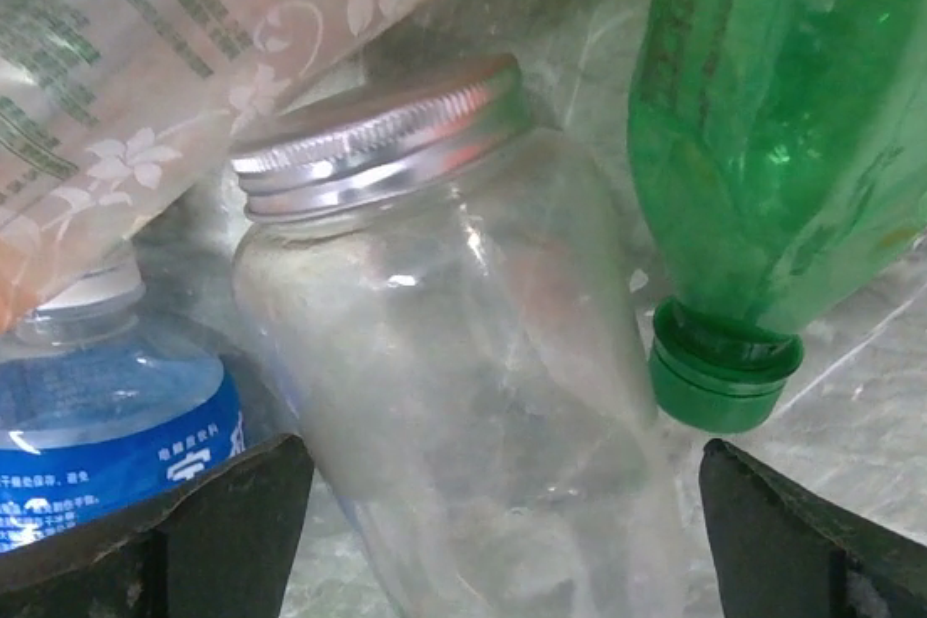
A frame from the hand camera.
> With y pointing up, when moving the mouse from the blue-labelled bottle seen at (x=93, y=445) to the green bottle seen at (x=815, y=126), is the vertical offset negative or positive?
positive
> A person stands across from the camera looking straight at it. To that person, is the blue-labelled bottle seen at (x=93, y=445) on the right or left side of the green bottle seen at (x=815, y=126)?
right
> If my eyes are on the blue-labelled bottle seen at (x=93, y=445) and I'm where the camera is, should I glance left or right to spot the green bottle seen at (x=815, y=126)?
right
